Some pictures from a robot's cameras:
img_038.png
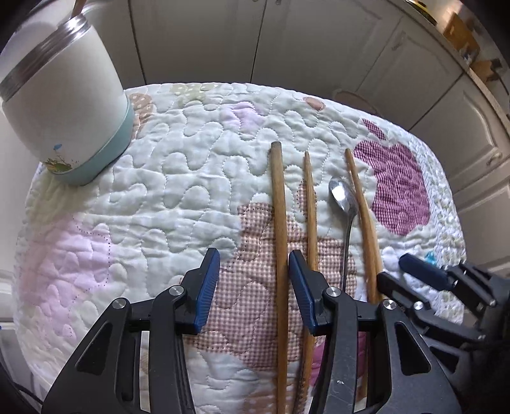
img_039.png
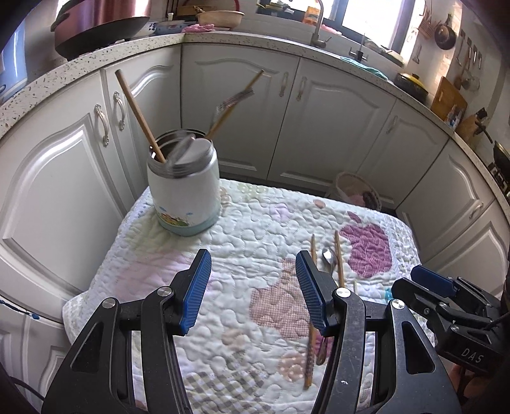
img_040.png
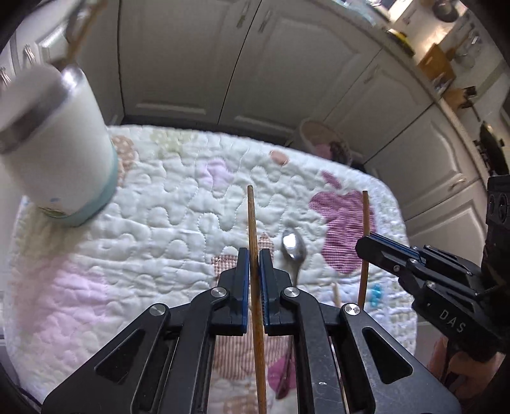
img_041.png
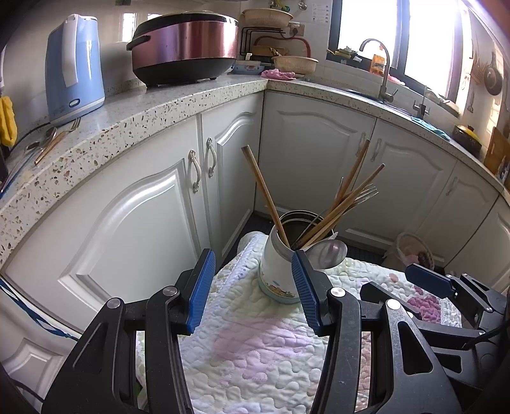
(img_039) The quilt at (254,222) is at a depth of 0.316 m.
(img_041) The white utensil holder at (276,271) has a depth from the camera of 0.254 m.
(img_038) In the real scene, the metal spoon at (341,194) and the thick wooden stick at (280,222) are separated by 0.065 m, point to point.
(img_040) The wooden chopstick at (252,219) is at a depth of 0.135 m.
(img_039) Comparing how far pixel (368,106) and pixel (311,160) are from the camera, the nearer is pixel (368,106).
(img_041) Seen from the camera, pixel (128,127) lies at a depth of 0.204 m.
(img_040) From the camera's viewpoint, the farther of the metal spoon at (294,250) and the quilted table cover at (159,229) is the metal spoon.
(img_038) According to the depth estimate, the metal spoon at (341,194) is 0.156 m from the camera.
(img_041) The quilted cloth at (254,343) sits 0.240 m from the camera.
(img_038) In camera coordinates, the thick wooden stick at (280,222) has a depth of 0.136 m.
